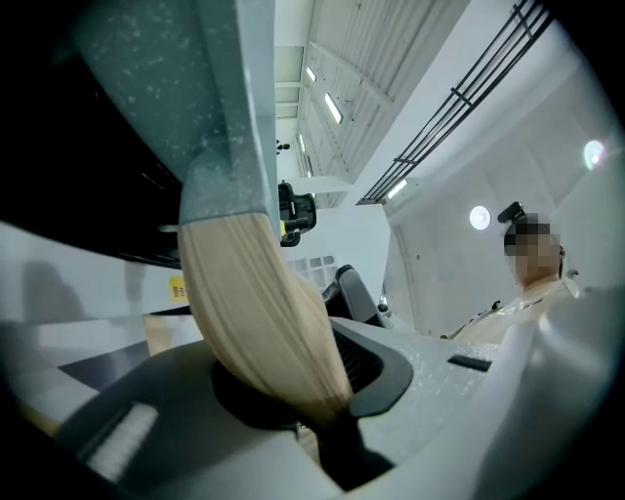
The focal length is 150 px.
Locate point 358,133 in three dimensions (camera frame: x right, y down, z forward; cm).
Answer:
(89.2, -224.2, 238.0)

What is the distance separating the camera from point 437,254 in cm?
391.3

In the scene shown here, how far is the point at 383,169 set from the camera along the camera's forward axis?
2245 mm

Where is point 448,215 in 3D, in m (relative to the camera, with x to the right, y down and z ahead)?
(3.861, -0.933, 3.272)

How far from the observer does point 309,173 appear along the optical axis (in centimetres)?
536.6

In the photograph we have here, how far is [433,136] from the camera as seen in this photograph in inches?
64.68

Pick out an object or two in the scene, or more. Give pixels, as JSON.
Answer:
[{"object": "speckled pan", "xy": [167, 88]}]

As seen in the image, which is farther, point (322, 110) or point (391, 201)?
point (391, 201)

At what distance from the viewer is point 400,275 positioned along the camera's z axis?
5.83 metres

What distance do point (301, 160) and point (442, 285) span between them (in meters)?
6.97

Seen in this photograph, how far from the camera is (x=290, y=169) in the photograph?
17.773ft

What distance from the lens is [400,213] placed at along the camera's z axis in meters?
4.66

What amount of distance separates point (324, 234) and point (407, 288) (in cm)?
478.9

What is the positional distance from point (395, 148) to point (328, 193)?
2.16 m

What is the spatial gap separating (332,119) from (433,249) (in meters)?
4.95

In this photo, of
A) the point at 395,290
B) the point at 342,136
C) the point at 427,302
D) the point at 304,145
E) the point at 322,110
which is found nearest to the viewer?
the point at 342,136

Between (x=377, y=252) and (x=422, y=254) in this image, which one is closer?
(x=377, y=252)

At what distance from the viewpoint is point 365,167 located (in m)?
2.17
